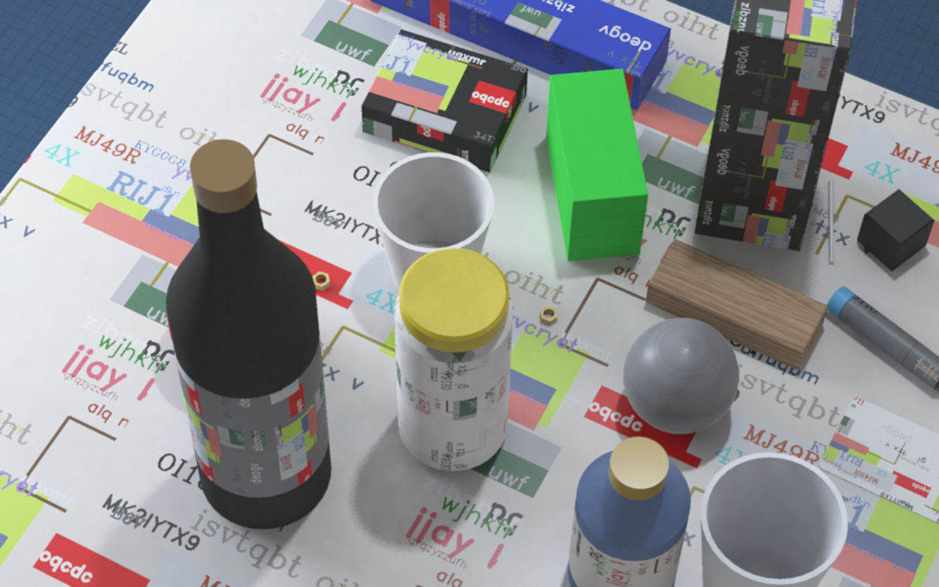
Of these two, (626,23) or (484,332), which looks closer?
(484,332)

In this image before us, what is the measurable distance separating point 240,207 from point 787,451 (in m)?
0.411

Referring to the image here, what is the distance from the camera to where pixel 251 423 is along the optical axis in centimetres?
114.5

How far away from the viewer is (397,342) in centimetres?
118.8

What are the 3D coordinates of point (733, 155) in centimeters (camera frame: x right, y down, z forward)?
(15.4, -8.1, 128.6)

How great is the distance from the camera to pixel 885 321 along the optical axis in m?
1.308

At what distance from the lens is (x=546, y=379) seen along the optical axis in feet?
4.279

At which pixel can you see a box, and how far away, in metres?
(444, 100), 1.378 metres

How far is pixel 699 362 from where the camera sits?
1.237 metres

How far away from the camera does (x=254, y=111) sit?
1.408 meters

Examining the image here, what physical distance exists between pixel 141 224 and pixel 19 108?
0.934 metres

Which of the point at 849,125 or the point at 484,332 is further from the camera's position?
the point at 849,125

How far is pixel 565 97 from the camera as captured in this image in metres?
1.336

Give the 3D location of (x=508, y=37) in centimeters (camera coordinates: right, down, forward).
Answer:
(2.5, -16.5, 141.5)

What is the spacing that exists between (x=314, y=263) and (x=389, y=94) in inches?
4.73

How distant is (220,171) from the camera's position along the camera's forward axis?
39.91 inches

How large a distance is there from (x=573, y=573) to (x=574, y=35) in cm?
36.8
